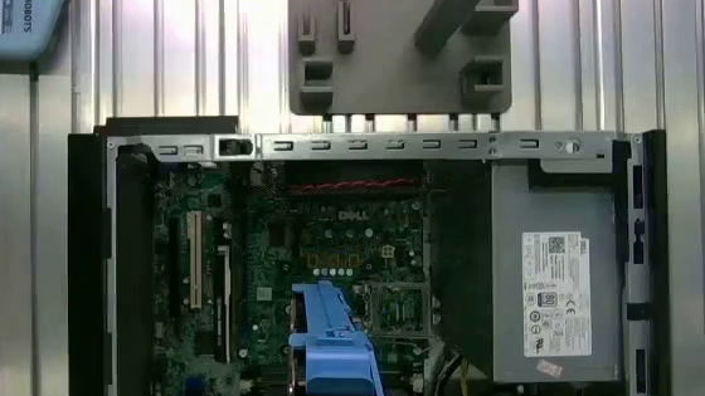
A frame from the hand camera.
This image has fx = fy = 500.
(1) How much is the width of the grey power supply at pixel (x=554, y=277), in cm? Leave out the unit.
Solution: 13.9
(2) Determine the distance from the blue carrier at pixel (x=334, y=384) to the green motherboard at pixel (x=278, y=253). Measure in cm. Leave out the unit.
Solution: 32.4
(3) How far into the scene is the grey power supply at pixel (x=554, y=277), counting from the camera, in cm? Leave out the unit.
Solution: 31.1
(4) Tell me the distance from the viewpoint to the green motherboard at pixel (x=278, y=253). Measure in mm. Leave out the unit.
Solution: 452
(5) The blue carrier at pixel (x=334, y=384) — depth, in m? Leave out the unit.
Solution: 0.129
